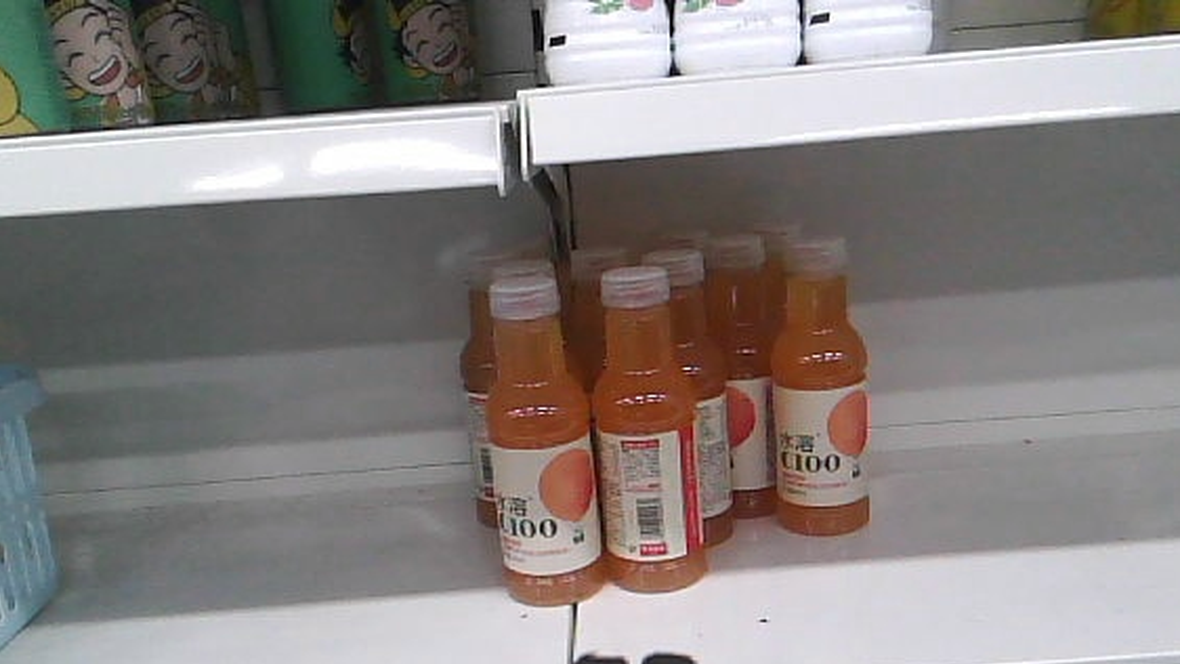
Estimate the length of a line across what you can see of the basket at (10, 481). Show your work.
Actual size ≈ 16.7 cm
Endpoints: (10, 368), (10, 639)
Apparent size = 639 - 368 = 271 px
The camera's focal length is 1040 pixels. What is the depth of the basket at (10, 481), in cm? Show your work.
Depth = focal length · actual size / apparent size = 1040 · 16.7 / 271 = 64.1 cm
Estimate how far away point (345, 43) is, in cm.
69.1
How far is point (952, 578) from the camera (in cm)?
63.2
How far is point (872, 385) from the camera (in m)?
0.845
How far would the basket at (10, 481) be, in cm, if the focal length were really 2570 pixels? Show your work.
Depth = focal length · actual size / apparent size = 2570 · 16.7 / 271 = 158.4 cm
